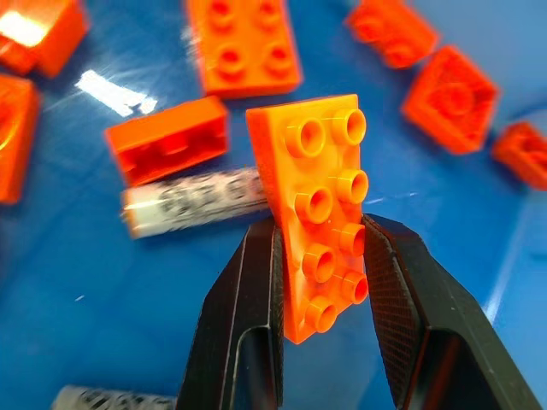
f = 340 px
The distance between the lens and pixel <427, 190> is 14.3 cm.
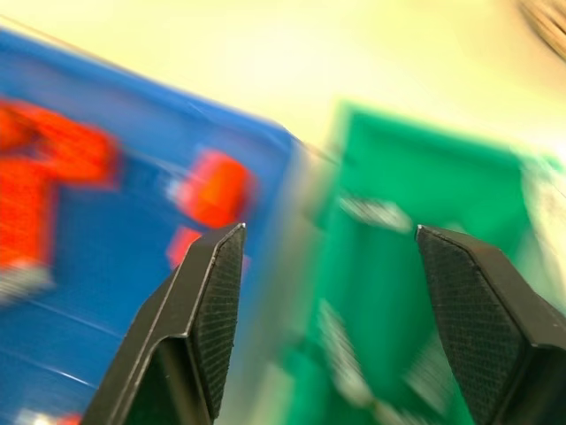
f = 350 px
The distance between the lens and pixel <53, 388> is 18.0 cm.
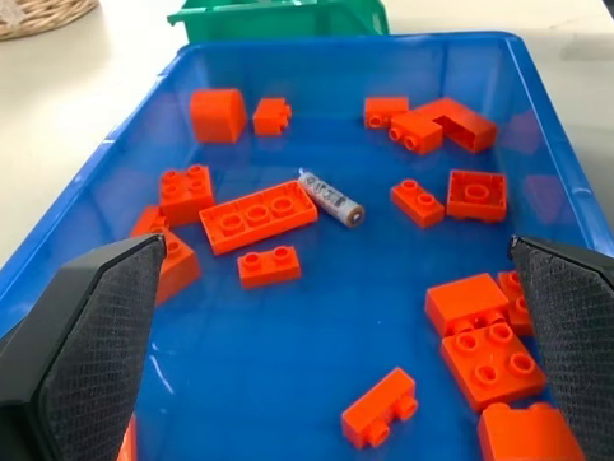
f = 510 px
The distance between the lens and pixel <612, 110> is 36.0 cm.
